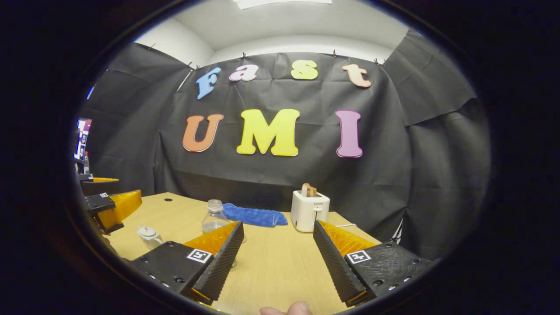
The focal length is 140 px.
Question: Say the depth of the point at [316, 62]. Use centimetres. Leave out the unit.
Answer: 82.7

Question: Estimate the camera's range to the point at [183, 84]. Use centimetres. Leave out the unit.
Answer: 97.9

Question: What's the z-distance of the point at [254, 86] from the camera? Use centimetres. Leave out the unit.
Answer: 85.6

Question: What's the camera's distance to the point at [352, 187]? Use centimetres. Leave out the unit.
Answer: 66.3

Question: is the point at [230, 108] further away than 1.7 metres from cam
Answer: no

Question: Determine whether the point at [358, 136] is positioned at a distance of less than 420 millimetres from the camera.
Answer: no

